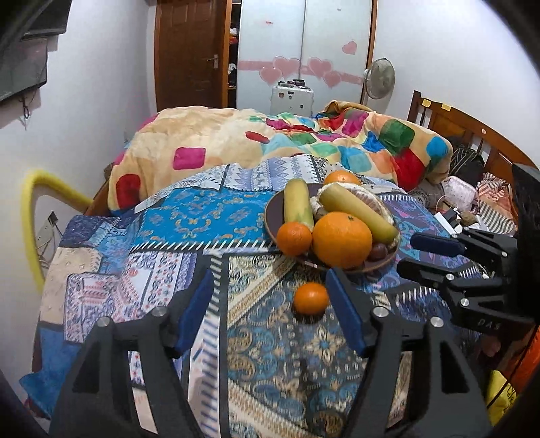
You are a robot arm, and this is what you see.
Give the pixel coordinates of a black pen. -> No black pen visible.
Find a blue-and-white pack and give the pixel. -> No blue-and-white pack in view.
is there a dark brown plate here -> Yes.
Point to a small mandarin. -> (294,238)
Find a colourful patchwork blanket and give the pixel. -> (270,142)
